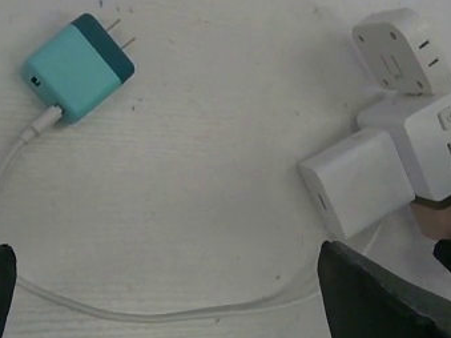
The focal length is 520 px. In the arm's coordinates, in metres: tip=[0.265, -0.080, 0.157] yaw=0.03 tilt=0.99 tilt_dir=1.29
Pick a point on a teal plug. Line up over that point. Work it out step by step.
Teal plug: pixel (83, 65)
Going straight down, the gripper lands at: (62, 227)
Error right in the image ≈ 0.003 m
Error up in the image ≈ 0.083 m
Image right, in the arm's axes = (cos(yaw), sin(yaw)) = (cos(0.03), sin(0.03)) = (1.000, 0.030)
Image up, in the arm's axes = (-sin(yaw), cos(yaw)) = (-0.030, 1.000)
Move = error right * image right + error up * image up = 0.003 * (1.000, 0.030) + 0.083 * (-0.030, 1.000) = (0.001, 0.083) m
Goal = tip + move = (0.265, -0.080) + (0.001, 0.083) = (0.266, 0.003) m
Distance to move = sqrt(0.001^2 + 0.083^2) = 0.083 m
Lined up already (within 0.02 m)? 0.083 >= 0.02, so no
